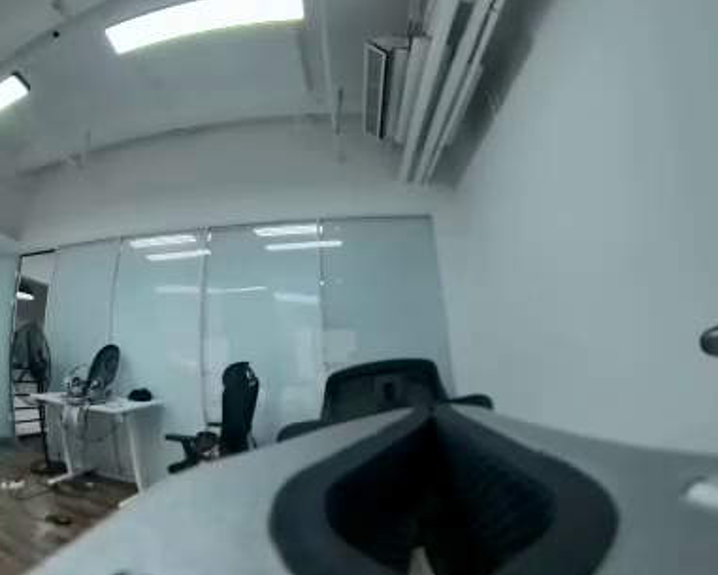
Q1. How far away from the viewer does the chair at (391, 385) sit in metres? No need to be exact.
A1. approximately 0.7 m

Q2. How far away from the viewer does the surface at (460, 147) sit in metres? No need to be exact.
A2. approximately 2.5 m

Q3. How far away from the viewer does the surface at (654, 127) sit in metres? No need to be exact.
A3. approximately 0.6 m

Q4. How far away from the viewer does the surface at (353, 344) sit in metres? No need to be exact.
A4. approximately 2.5 m

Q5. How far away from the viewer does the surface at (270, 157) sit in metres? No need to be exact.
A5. approximately 2.9 m

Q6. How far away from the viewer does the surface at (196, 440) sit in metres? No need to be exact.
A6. approximately 1.9 m

